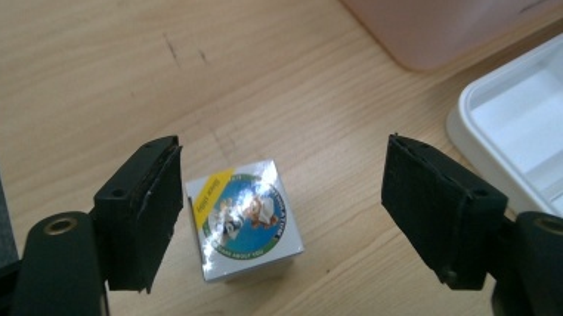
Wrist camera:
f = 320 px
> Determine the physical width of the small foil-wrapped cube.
Approximately 41 mm
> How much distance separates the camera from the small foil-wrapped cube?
Approximately 143 mm
